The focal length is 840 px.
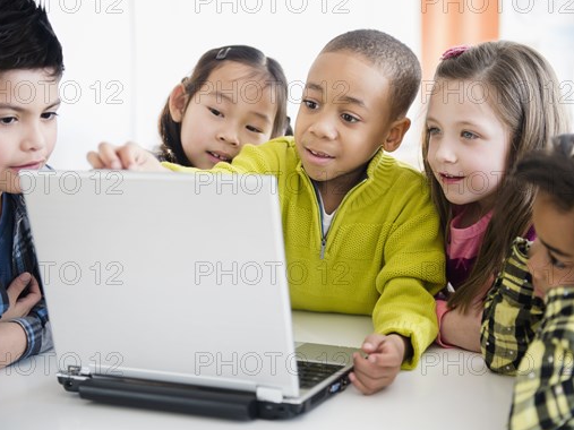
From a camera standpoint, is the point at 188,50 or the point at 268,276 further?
the point at 188,50

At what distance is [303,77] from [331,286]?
2087mm

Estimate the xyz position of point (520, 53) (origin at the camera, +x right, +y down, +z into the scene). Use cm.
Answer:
(37, -26, 133)

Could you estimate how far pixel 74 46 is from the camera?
131 inches

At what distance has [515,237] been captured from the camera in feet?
4.07

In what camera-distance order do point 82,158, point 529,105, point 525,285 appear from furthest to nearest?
point 82,158
point 529,105
point 525,285

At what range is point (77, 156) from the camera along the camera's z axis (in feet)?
10.8

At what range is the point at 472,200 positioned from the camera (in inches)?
51.3

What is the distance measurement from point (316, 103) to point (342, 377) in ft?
1.75

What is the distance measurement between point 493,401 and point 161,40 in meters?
2.85

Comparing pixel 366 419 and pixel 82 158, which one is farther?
pixel 82 158

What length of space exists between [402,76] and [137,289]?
67 centimetres

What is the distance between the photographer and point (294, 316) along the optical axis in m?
1.42

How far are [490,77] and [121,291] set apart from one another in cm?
68

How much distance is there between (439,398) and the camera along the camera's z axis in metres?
0.98

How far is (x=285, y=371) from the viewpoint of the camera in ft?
2.95

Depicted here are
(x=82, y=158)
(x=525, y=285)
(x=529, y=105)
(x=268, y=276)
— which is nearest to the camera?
(x=268, y=276)

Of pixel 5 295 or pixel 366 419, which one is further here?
pixel 5 295

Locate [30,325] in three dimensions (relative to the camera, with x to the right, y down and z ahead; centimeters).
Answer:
(-36, 15, 117)

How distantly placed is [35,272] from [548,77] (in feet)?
2.84

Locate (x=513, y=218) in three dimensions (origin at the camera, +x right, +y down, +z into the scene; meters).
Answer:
(0.34, 0.01, 1.24)

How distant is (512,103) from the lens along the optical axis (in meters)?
1.28

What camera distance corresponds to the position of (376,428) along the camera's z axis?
89 cm
